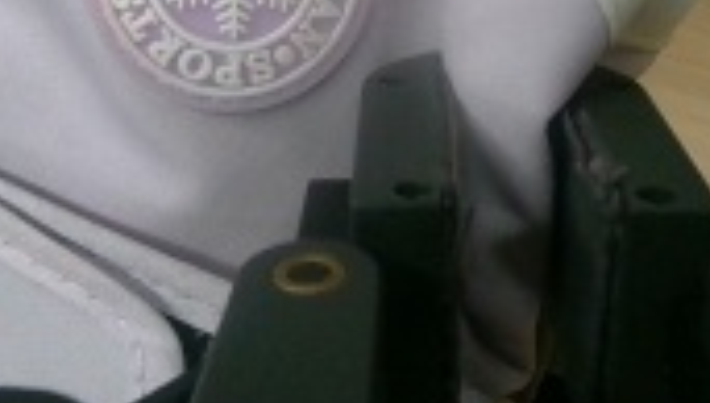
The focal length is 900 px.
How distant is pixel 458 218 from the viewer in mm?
80

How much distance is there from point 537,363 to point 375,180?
33 mm

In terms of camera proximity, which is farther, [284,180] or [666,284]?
[284,180]

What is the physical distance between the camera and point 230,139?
3.86 inches

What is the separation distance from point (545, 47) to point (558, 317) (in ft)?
0.090

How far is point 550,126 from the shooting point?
0.310 ft

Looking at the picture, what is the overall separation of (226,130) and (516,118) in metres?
0.031

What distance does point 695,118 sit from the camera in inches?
11.52

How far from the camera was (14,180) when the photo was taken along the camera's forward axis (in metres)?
0.101

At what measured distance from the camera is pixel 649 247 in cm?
7.6

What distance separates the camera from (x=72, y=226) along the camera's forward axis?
0.098m

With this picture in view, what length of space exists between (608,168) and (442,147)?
0.015 metres

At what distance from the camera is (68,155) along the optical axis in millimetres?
100

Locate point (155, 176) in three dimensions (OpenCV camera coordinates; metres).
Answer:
(-0.021, -0.003, 0.099)

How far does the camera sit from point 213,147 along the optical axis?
0.098 metres

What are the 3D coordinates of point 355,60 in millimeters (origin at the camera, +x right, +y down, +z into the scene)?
(0, -15, 97)

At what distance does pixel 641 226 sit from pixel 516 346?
0.089 feet

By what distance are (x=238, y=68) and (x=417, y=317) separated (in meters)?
0.034

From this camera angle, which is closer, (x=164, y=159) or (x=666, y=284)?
(x=666, y=284)

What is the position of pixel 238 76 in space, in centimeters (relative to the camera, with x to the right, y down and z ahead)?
(-1.2, -1.3, 9.5)
